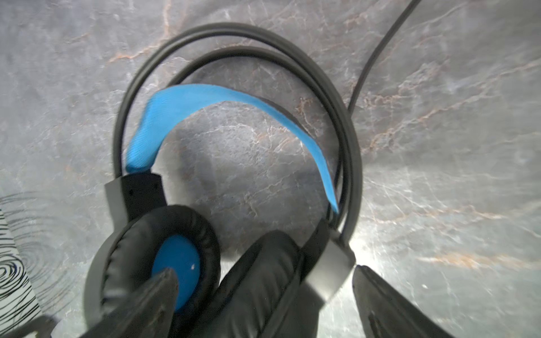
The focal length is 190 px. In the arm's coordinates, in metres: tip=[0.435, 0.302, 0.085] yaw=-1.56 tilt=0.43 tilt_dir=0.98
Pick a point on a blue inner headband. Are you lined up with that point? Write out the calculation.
Blue inner headband: pixel (175, 102)
Spot straight below the gripper: (292, 211)
Offset right in the picture: about -0.069 m
Offset up in the picture: about 0.082 m
Picture right, in the arm's axes = (cos(yaw), sin(yaw)) = (cos(-1.56), sin(-1.56)) = (0.011, -1.000)
Picture up, in the arm's axes = (-sin(yaw), cos(yaw)) = (1.000, 0.011)
Move = offset right * picture right + offset up * picture up = -0.069 * (0.011, -1.000) + 0.082 * (1.000, 0.011) = (0.081, 0.070) m
New position = tip + move = (0.435, 0.302) + (0.081, 0.070) = (0.516, 0.372) m
Distance to move = sqrt(0.081^2 + 0.070^2) = 0.107 m
Lined up (within 0.02 m)? 0.107 >= 0.02, so no
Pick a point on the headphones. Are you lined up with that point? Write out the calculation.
Headphones: pixel (183, 248)
Spot straight below the gripper: (292, 211)
Offset right in the picture: about -0.075 m
Offset up in the picture: about -0.020 m
Picture right, in the arm's axes = (cos(yaw), sin(yaw)) = (cos(-1.56), sin(-1.56)) = (0.011, -1.000)
Picture up, in the arm's axes = (-sin(yaw), cos(yaw)) = (1.000, 0.011)
Move = offset right * picture right + offset up * picture up = -0.075 * (0.011, -1.000) + (-0.020) * (1.000, 0.011) = (-0.021, 0.075) m
New position = tip + move = (0.435, 0.302) + (-0.021, 0.075) = (0.414, 0.377) m
Distance to move = sqrt((-0.021)^2 + 0.075^2) = 0.078 m
Lined up (within 0.02 m)? 0.078 >= 0.02, so no
